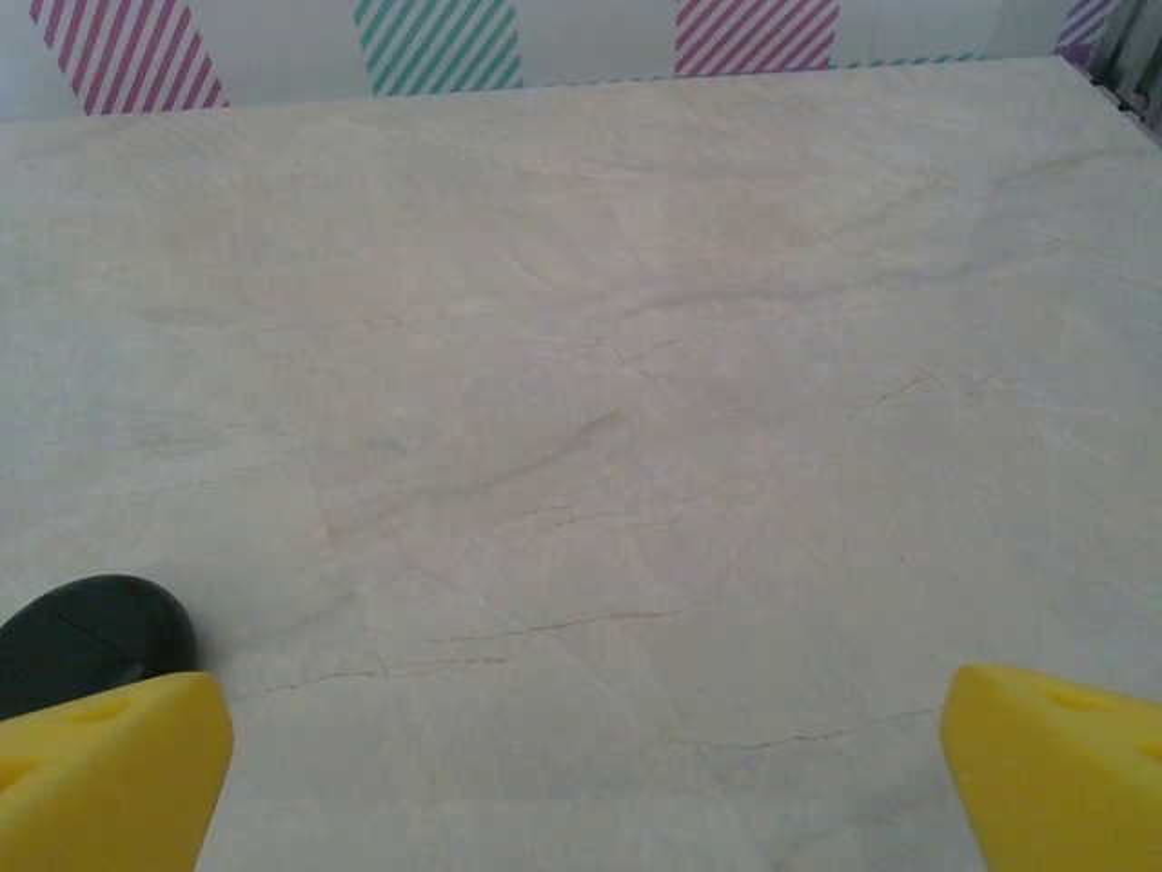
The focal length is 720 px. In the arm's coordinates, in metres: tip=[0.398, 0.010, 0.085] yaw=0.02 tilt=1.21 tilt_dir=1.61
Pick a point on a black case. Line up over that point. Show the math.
Black case: at (91, 636)
Spot straight below the gripper: (600, 850)
Error right in the picture: about -0.118 m
Error up in the picture: about 0.042 m
Picture right, in the arm's axes = (cos(yaw), sin(yaw)) = (cos(0.02), sin(0.02)) = (1.000, 0.020)
Picture up, in the arm's axes = (-sin(yaw), cos(yaw)) = (-0.020, 1.000)
Move = error right * picture right + error up * picture up = -0.118 * (1.000, 0.020) + 0.042 * (-0.020, 1.000) = (-0.119, 0.040) m
Target = tip + move = (0.398, 0.010) + (-0.119, 0.040) = (0.279, 0.050) m
Distance to move = sqrt((-0.119)^2 + 0.040^2) = 0.126 m
Lined up to begin with (within 0.02 m)? 0.126 >= 0.02, so no
